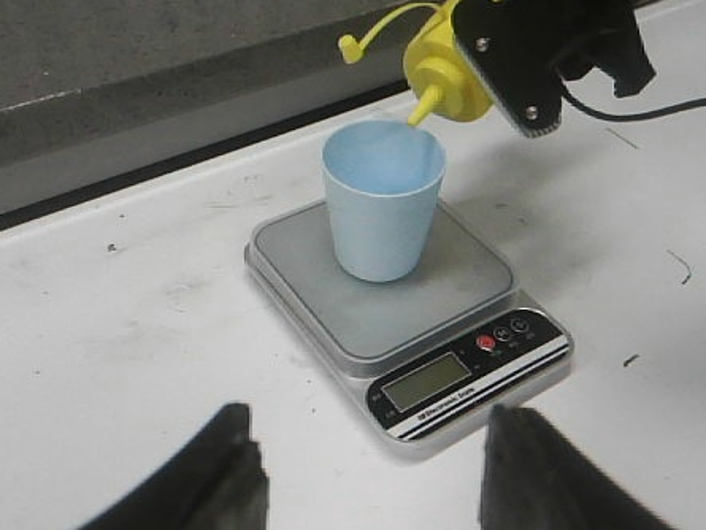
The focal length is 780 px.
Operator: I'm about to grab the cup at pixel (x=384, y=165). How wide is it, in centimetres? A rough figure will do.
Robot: About 6 centimetres.
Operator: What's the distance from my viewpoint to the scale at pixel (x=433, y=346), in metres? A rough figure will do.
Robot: About 0.48 metres.
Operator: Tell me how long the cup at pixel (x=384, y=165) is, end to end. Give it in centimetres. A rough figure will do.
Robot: About 10 centimetres.
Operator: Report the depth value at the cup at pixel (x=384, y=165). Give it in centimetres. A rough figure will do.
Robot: About 50 centimetres.
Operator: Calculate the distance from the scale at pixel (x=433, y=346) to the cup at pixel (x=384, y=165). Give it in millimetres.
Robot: About 120 millimetres.
